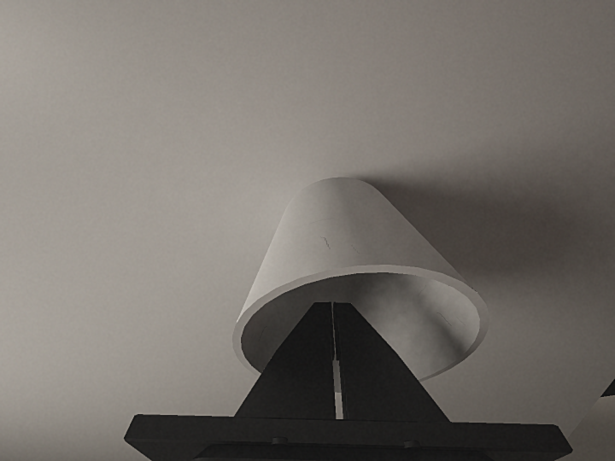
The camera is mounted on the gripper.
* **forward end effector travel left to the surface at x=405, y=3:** 2.0in.
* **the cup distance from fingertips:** 1.8in.
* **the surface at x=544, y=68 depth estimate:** 4.1in.
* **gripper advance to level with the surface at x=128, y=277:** 2.0in.
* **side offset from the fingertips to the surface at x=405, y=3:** Right: 0.9in.
